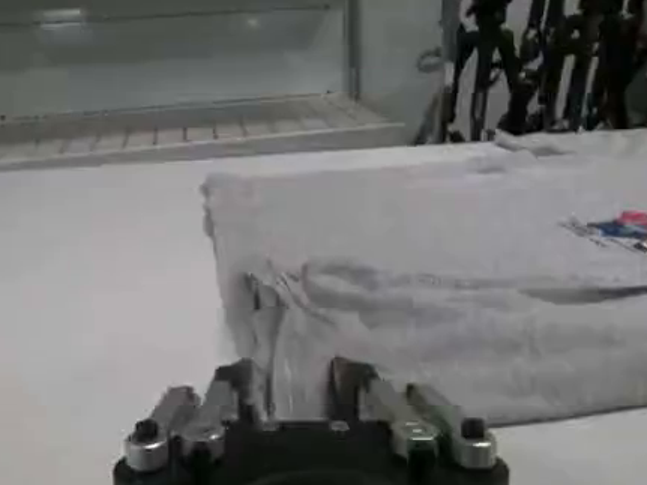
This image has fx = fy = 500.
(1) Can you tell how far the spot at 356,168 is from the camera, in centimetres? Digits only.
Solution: 51.7
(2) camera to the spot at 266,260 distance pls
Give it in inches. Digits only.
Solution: 12.9
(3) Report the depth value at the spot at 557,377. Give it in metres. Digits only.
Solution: 0.227
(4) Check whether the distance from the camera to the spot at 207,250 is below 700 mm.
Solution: Yes.
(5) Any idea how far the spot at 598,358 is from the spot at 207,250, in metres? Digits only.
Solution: 0.244
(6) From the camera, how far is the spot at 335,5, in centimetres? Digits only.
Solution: 122.2
